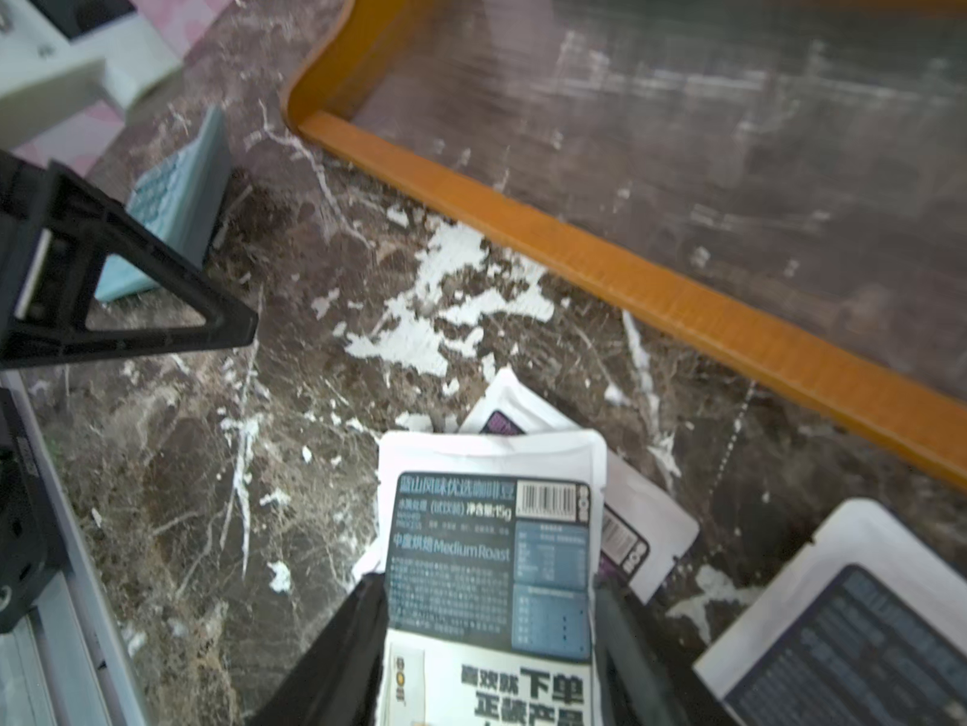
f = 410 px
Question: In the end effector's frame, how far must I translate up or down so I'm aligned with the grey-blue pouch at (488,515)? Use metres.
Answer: 0.028 down

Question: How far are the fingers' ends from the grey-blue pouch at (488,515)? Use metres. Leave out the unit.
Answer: 0.059

